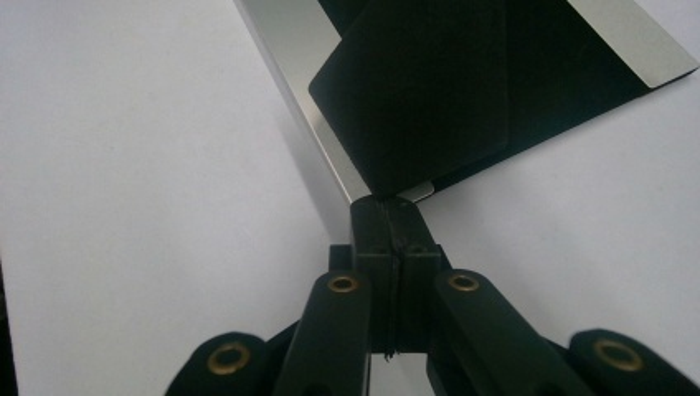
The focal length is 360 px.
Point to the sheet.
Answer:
(421,99)

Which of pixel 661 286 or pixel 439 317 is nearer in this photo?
pixel 439 317

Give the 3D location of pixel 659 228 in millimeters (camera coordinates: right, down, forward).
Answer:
(113, 11, 130)

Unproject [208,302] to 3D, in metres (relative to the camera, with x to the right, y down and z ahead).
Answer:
(-0.045, 0.034, 0.115)

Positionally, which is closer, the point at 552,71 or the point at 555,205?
the point at 555,205

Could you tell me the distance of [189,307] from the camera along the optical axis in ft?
0.38

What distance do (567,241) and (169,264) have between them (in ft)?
0.45

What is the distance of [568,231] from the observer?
0.420 ft

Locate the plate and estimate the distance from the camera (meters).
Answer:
(289, 75), 0.147 meters

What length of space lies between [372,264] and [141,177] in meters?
0.10

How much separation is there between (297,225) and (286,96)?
5.4 cm

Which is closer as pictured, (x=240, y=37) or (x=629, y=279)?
(x=629, y=279)

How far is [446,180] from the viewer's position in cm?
13.3

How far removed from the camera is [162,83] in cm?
14.4

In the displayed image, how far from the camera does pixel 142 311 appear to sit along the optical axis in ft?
0.37

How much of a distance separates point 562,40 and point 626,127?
0.154 feet

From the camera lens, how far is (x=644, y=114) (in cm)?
14.7

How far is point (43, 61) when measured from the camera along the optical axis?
145 mm

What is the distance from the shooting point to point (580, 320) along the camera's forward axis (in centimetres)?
11.7
